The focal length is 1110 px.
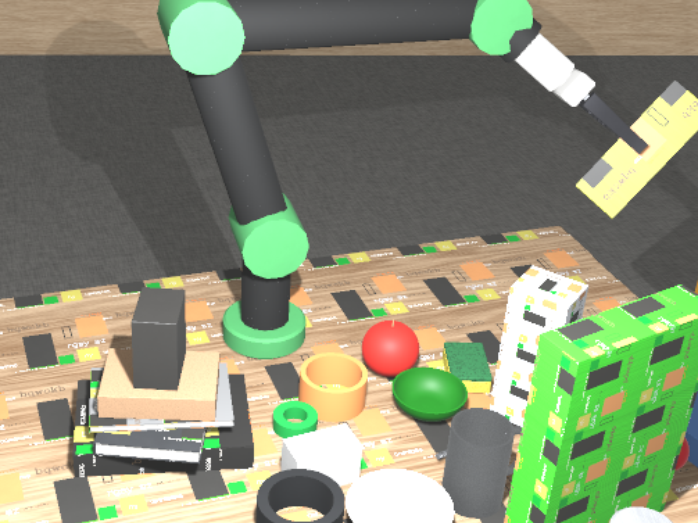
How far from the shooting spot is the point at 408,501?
134.6 cm

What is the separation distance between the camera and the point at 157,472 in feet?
4.472

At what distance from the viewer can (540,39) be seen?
5.223ft

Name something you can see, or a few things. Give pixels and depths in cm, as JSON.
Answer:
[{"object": "box", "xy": [158, 339], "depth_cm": 131.0}, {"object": "sponge", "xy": [468, 365], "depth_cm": 156.2}]

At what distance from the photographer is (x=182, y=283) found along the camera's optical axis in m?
1.742

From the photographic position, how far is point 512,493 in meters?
1.263

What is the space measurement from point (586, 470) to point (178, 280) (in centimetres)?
77.0

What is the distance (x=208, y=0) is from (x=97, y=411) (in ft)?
1.693

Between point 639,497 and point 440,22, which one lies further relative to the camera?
point 440,22

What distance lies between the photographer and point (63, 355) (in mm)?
1556

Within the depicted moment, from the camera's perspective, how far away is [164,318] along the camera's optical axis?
1308mm

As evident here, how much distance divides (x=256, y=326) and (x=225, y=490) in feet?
0.988

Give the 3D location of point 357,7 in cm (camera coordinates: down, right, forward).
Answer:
(-33.0, 1.1, 144.4)

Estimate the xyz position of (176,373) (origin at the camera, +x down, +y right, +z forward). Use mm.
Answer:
(136, -208, 1336)

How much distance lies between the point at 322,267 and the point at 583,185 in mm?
443

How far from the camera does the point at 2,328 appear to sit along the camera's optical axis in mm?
1603

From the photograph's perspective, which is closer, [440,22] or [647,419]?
[647,419]
